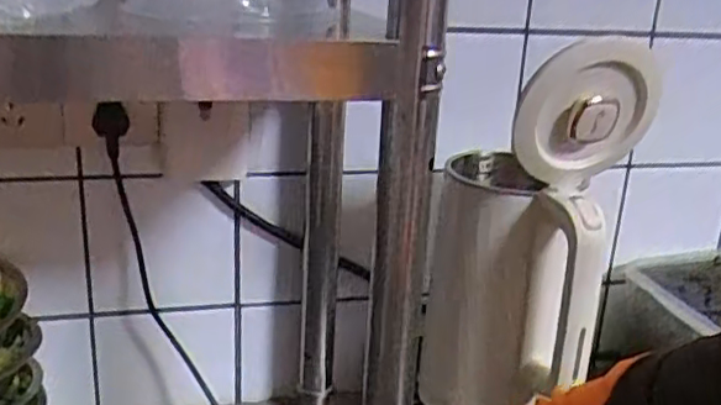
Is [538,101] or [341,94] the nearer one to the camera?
[341,94]

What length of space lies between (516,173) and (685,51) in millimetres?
240

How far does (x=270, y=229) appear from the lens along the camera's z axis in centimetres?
78.3

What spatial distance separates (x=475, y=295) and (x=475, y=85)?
327 millimetres

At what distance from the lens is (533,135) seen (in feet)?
1.899

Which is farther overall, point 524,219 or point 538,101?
point 524,219

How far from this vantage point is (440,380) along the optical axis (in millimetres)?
715

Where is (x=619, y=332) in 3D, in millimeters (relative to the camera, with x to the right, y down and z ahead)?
(298, 150, 876)

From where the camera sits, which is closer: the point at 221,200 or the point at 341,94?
the point at 341,94

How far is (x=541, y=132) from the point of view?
580 mm

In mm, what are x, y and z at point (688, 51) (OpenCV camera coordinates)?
(341, -157, 790)

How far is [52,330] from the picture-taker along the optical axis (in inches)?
29.79

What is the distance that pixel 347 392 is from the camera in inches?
35.56

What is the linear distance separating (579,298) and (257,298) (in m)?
0.365

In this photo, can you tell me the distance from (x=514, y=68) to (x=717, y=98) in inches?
9.82

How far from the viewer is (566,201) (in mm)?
623

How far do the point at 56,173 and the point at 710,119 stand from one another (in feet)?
2.262

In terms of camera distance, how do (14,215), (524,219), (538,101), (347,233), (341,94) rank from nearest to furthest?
(341,94)
(538,101)
(524,219)
(14,215)
(347,233)

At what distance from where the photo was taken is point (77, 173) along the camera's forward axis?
725 mm

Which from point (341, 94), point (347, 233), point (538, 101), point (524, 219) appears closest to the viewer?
point (341, 94)

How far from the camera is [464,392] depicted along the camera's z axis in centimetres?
71.5

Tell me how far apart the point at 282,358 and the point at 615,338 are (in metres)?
0.383

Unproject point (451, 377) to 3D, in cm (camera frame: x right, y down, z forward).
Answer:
(8.5, 16.4, 71.5)
